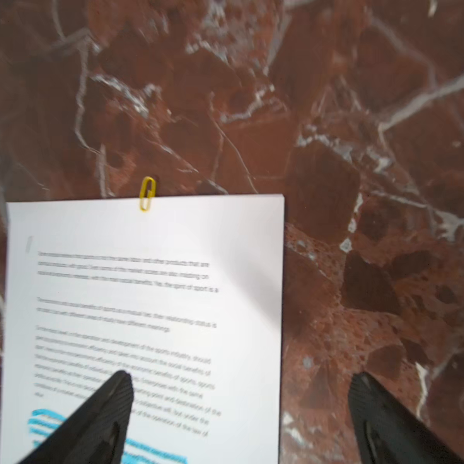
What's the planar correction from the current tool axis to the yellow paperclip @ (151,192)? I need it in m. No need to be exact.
left: 0.06 m; up: 0.04 m
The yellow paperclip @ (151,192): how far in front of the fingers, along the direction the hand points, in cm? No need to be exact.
around 10 cm
